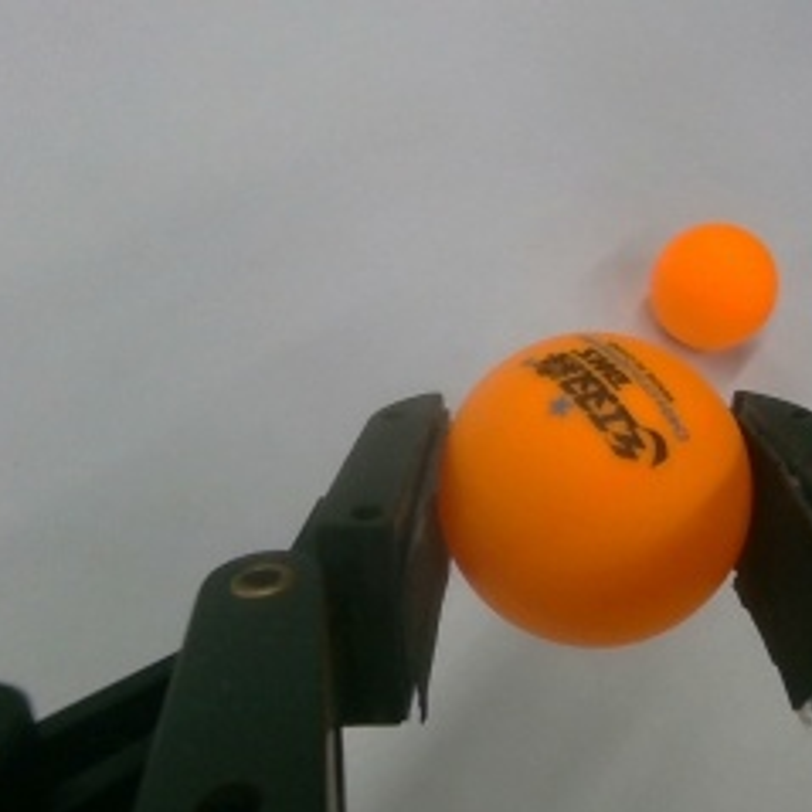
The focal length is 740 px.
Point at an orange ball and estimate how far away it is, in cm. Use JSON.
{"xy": [589, 490], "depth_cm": 6.8}
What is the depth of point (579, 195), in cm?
27.2
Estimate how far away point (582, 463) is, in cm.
6.9
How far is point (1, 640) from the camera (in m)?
0.153
